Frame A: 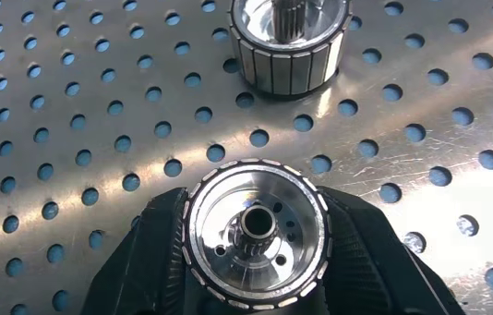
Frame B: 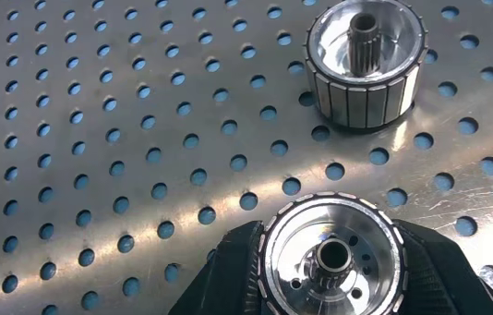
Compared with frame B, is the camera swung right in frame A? yes
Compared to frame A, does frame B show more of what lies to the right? no
